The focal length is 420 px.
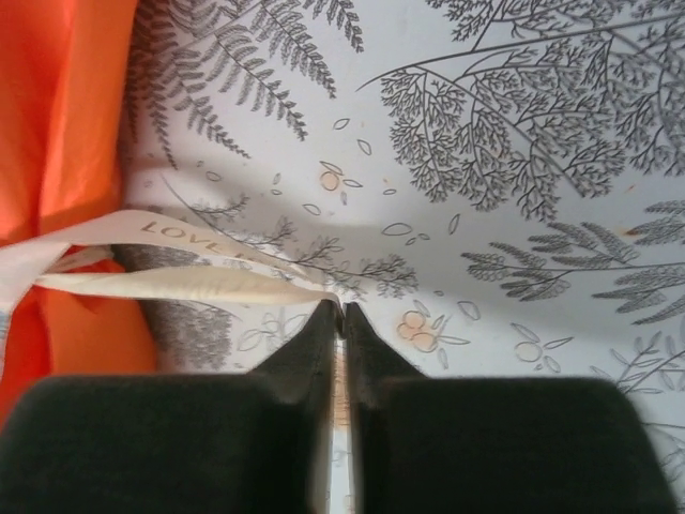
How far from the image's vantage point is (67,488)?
0.095 ft

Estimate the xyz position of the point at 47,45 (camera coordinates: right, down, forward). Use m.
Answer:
(-0.112, -0.079, 0.157)

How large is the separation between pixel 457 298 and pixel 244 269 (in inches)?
3.68

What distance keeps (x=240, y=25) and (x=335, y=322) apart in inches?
4.70

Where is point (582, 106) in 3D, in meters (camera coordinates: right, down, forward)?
(0.068, -0.042, 0.118)

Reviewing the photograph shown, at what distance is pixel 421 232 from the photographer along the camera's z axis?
151 mm

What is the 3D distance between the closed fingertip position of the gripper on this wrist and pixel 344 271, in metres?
0.024

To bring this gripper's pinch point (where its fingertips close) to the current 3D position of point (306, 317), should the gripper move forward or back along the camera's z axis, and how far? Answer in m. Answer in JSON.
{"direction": "forward", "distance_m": 0.036}

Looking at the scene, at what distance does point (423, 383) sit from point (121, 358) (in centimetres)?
21.3

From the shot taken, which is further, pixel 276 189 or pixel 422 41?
pixel 276 189

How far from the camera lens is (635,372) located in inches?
5.18

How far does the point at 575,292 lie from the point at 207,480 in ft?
0.436

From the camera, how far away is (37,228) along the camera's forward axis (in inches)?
7.38

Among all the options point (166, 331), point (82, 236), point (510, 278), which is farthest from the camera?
point (166, 331)

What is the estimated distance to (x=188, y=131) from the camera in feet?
0.608

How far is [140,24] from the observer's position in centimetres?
18.0

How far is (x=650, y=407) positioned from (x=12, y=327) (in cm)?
27.2

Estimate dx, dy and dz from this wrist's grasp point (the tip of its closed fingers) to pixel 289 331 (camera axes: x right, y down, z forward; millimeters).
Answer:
(-23, 16, 43)

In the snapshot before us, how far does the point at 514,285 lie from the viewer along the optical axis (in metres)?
0.141

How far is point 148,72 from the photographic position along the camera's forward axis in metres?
0.186

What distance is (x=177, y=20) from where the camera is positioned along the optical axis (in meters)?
0.172

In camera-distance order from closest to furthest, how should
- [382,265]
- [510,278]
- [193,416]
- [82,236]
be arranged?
[193,416] → [510,278] → [382,265] → [82,236]

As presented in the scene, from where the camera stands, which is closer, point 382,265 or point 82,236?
point 382,265

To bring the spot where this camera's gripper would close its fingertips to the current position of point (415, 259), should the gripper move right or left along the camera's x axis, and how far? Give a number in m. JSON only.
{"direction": "right", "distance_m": 0.028}

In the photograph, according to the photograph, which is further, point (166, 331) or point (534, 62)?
point (166, 331)

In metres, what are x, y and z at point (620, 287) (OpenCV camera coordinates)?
(0.084, 0.010, 0.127)

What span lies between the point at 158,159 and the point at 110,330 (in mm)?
87
